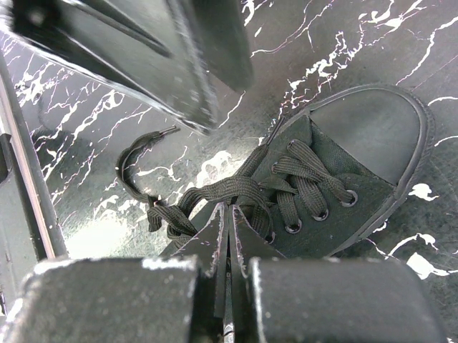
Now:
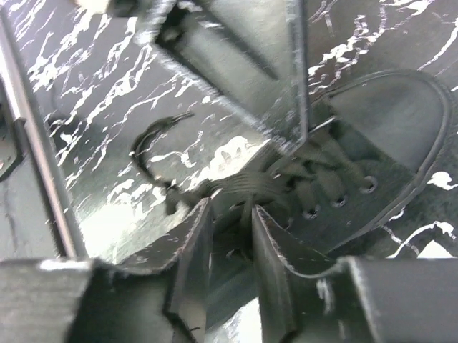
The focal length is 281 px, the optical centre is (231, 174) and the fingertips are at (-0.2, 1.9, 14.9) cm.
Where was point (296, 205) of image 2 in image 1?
[279, 219]
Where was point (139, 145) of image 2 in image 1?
[125, 160]
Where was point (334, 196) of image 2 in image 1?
[316, 210]
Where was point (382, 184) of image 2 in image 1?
[363, 197]
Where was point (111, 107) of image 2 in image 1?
[97, 122]
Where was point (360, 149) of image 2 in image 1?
[340, 163]
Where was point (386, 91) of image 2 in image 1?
[365, 105]
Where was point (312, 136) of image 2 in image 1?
[293, 150]
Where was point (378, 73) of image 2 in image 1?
[357, 88]
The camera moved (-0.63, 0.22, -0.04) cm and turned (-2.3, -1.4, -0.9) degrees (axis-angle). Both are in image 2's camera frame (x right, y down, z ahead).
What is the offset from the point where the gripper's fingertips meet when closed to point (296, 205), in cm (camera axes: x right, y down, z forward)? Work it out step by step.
In image 1: (279, 219)
Lens distortion: small
Corrected for the turn = (279, 219) rotated by (2.3, 1.4, 0.9) degrees = (285, 208)
Parallax in x = 285 − 296 = -11 px
Pixels from centre = 285 − 231 = 54 px
Depth = (focal length × move right − pixels from centre × move ahead) ÷ parallax = (281 × (-0.63) − 54 × (-0.04)) ÷ (-11) = (-177.03 − (-2.16)) ÷ (-11) = -174.87 ÷ (-11) = 15.9 cm
Right of the camera = (x − centre x) × depth ÷ focal length = (296 − 231) × 15.9 ÷ 281 = 3.7 cm
Down from the camera = (y − centre y) × depth ÷ focal length = (205 − 174) × 15.9 ÷ 281 = 1.8 cm
Offset = (right, down, depth) − fingertips = (3.7, 1.8, 15.9) − (-0.2, 1.9, 14.9) = (3.9, -0.1, 1.0) cm
Would the fingertips close on that exact spot? maybe
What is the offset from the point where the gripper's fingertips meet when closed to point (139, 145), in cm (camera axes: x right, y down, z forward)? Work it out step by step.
In image 1: (125, 160)
Lens distortion: small
Corrected for the turn = (125, 160) rotated by (2.3, 1.4, 0.9) degrees = (133, 147)
Parallax in x = 133 − 139 = -6 px, too small to triangulate
Depth ≈ 28.8 cm
Right of the camera = (x − centre x) × depth ÷ focal length = (139 − 231) × 28.8 ÷ 281 = -9.4 cm
Down from the camera = (y − centre y) × depth ÷ focal length = (145 − 174) × 28.8 ÷ 281 = -3.0 cm
Offset = (right, down, depth) − fingertips = (-9.4, -3.0, 28.8) − (-0.2, 1.9, 14.9) = (-9.2, -4.9, 13.9) cm
Would the fingertips close on that exact spot? no
